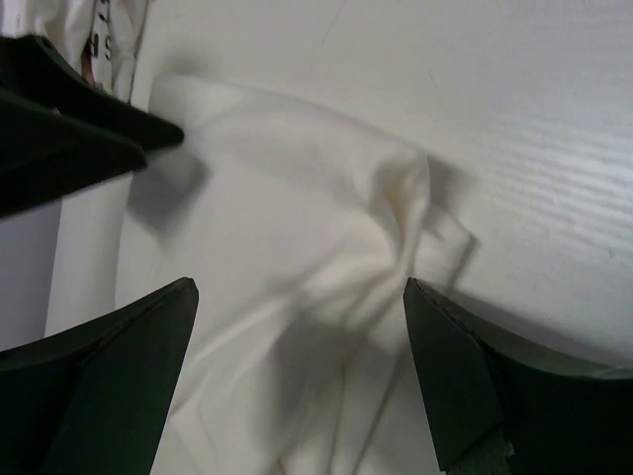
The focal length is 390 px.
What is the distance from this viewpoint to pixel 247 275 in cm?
24.6

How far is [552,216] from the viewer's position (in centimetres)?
12.6

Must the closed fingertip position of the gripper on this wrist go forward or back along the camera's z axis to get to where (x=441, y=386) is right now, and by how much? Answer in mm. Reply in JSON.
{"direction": "back", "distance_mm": 42}

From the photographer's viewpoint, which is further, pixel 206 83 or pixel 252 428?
pixel 206 83

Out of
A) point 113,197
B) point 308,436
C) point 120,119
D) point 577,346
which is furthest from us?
point 113,197

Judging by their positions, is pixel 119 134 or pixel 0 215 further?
pixel 119 134

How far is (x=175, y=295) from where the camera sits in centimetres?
12.6

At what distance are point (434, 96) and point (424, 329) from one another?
9.5 cm

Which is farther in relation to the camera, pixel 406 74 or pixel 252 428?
pixel 252 428

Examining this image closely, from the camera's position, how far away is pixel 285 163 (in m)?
0.224

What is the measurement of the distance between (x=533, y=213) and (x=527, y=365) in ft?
0.255

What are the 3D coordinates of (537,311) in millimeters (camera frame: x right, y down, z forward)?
(74, 23, 128)

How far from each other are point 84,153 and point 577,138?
8.82 inches

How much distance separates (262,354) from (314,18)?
19.4 cm

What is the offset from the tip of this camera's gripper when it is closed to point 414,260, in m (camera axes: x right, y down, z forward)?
(0.047, -0.009, 0.013)

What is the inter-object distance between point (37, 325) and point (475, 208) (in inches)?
33.14

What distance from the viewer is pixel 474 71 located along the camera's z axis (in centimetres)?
14.6

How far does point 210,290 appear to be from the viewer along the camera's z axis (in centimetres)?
27.7

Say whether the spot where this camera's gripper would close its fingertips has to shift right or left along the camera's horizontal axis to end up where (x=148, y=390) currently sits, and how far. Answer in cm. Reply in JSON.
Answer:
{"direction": "left", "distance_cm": 4.0}

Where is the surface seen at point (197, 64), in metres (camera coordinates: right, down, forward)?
(-0.096, -0.143, 0.307)

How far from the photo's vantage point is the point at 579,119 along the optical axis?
0.121m

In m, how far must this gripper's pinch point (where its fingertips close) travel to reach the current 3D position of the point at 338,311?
0.047

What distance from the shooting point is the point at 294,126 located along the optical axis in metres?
0.219

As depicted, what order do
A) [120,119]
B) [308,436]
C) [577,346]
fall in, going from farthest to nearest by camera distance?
[120,119]
[308,436]
[577,346]

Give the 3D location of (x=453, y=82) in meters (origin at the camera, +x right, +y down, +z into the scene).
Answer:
(0.054, -0.063, 0.152)

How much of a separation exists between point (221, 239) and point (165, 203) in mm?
99

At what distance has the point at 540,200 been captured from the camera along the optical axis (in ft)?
0.422
